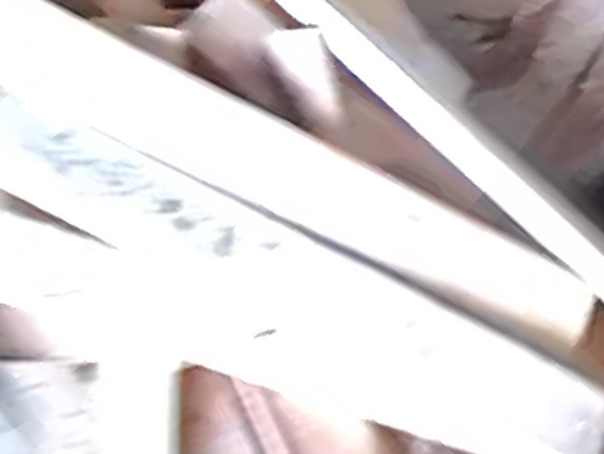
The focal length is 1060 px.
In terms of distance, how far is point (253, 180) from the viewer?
0.77m

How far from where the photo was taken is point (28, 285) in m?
0.76

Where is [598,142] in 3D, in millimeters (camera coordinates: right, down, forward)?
(293, -83, 1022)

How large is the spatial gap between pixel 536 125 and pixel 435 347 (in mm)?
324

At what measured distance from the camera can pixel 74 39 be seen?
756 mm

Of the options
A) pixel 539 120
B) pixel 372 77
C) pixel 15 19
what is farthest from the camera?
pixel 539 120

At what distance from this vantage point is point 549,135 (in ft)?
3.31

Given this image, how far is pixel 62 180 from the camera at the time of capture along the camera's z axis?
2.529 feet

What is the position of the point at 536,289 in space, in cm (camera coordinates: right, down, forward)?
(18.2, 4.9, 81.2)

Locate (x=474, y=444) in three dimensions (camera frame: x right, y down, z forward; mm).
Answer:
(128, 161, 786)

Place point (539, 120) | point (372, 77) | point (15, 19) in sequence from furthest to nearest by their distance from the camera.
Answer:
point (539, 120) → point (372, 77) → point (15, 19)

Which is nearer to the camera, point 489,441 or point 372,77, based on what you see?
point 489,441

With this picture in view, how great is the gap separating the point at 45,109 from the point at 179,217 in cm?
12.2

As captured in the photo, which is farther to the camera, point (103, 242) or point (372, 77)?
point (372, 77)

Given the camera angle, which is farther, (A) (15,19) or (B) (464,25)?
(B) (464,25)

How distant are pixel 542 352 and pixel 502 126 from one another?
0.29 m

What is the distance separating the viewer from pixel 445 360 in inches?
30.60

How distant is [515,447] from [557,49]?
1.532ft

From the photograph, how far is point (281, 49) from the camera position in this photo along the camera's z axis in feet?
2.75

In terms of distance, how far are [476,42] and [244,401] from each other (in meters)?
0.48

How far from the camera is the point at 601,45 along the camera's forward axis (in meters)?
1.09

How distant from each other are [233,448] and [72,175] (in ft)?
0.79

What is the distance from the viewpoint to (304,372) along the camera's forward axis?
2.549 feet
